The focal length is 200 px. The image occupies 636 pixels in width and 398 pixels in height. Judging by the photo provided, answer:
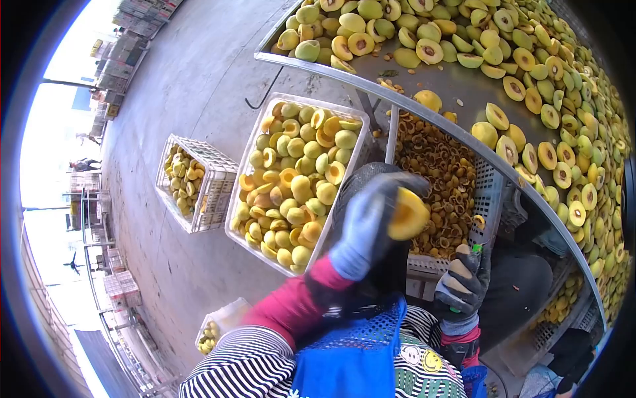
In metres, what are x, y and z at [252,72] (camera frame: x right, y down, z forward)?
(-0.428, -0.753, 0.930)

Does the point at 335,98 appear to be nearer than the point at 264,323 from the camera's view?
No

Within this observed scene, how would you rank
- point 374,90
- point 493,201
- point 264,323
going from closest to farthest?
point 264,323 → point 374,90 → point 493,201

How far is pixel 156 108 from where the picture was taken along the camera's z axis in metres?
1.355

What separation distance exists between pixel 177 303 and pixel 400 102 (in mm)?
2089

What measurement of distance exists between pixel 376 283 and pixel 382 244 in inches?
3.78

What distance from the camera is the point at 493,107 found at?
0.876 feet

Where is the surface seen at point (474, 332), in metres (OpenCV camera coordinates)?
(0.246, 0.215, 0.222)

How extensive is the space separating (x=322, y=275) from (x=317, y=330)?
12.0cm

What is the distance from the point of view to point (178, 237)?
3.989ft

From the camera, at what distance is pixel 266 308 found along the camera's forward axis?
274mm

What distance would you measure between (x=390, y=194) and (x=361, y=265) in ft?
0.312

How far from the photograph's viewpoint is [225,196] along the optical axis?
2.870ft

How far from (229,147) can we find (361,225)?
1041 millimetres

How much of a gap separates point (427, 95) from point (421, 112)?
0.191ft

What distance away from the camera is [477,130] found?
0.288 metres

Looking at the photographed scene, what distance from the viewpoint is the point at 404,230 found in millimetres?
228

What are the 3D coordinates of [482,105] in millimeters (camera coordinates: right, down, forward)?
(330, -211, 299)

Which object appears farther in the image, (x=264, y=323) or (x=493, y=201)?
(x=493, y=201)

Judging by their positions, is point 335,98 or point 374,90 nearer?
point 374,90

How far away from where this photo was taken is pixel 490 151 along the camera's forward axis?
258 mm

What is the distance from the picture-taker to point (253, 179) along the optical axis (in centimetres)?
64.8

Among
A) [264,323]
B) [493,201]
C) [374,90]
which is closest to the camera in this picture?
[264,323]
